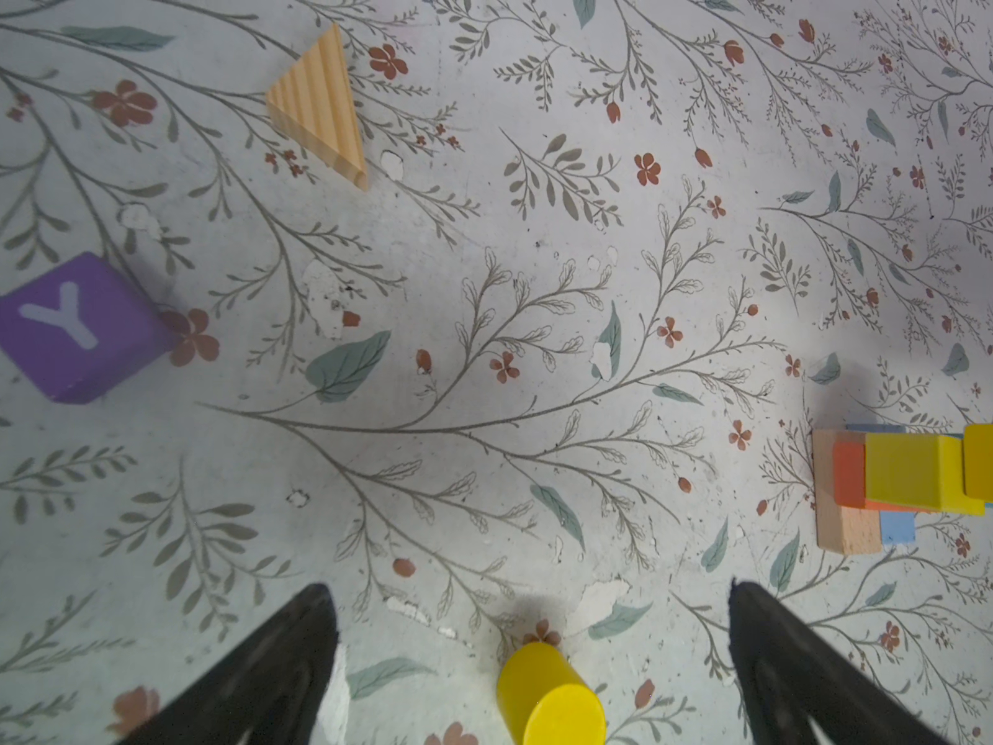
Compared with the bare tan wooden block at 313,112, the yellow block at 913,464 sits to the right in the photo.
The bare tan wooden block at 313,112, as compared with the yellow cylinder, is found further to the left in the image.
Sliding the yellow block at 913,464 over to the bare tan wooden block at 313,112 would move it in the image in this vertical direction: up.
